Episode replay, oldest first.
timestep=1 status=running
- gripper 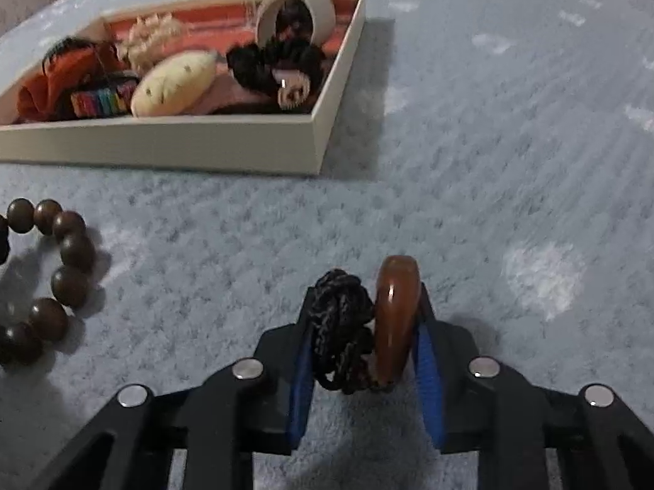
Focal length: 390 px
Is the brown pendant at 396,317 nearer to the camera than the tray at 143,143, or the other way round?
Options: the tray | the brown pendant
the brown pendant
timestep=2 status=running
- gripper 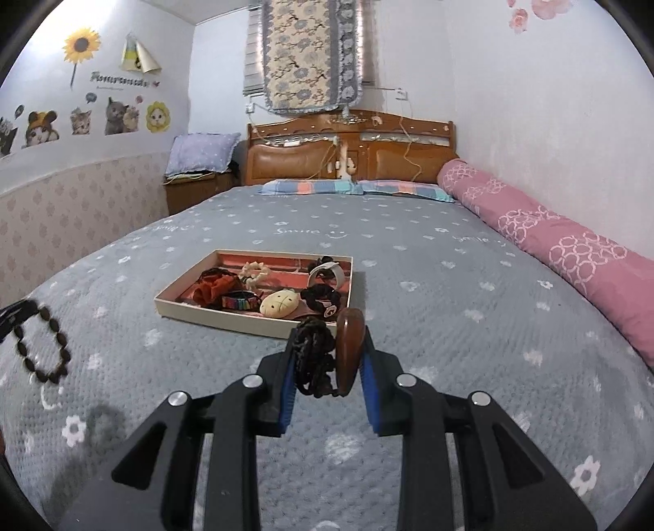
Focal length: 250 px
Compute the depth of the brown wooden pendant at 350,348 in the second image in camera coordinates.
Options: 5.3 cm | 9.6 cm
9.6 cm
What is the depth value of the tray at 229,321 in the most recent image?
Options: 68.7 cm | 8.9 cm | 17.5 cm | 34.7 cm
34.7 cm
